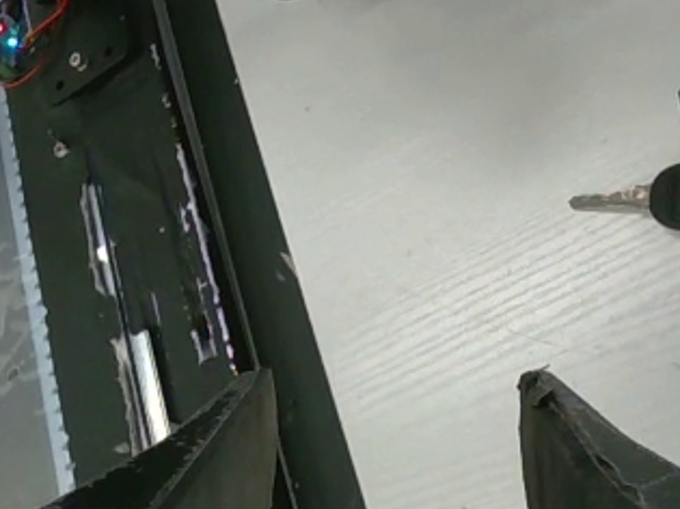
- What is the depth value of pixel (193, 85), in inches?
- 18.9 in or so.
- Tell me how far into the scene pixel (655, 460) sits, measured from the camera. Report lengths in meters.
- 0.098 m or so.
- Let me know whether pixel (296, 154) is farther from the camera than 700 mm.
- no
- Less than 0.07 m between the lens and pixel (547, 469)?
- no
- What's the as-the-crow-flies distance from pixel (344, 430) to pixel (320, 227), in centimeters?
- My estimate is 9.8 cm.
